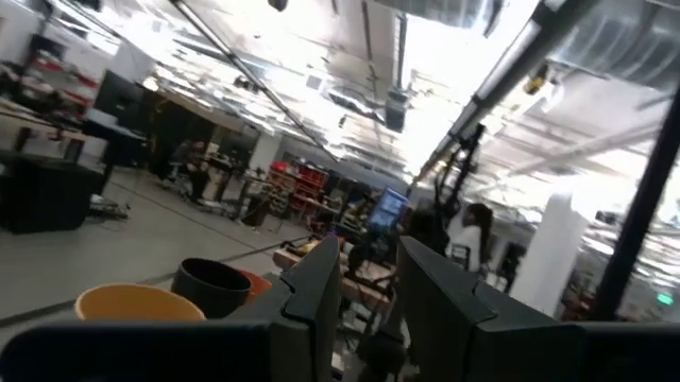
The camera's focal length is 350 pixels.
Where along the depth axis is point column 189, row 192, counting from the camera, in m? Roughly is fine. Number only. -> 5.7
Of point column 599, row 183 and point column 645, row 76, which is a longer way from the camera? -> point column 599, row 183
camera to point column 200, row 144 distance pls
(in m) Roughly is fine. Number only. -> 5.6
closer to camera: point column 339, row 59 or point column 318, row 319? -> point column 318, row 319
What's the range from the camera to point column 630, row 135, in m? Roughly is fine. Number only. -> 3.7
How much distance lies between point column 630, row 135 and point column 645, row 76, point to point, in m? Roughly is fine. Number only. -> 1.9
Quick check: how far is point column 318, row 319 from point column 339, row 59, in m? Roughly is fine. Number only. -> 5.2
